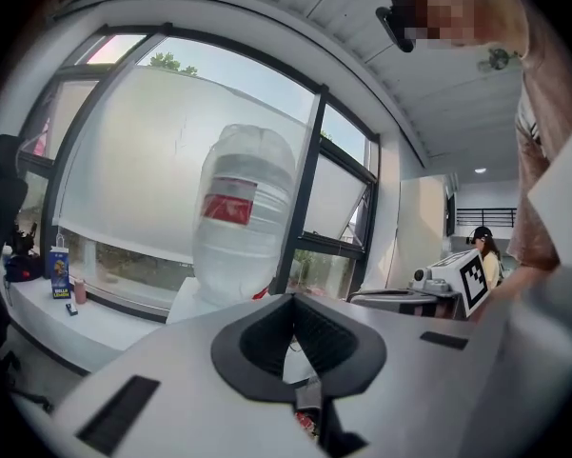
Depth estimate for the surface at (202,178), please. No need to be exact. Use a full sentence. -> The range from the camera to the surface at (202,178) is 33 cm.
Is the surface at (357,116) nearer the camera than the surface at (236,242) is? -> no
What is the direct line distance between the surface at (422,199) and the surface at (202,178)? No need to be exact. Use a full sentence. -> The 3D distance between the surface at (422,199) and the surface at (202,178) comes to 154 cm.
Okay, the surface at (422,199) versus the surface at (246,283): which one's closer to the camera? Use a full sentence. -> Comparing how far the surface at (422,199) and the surface at (246,283) are from the camera, the nearer is the surface at (246,283).
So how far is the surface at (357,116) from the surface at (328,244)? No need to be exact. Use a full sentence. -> The surface at (357,116) and the surface at (328,244) are 150 cm apart.
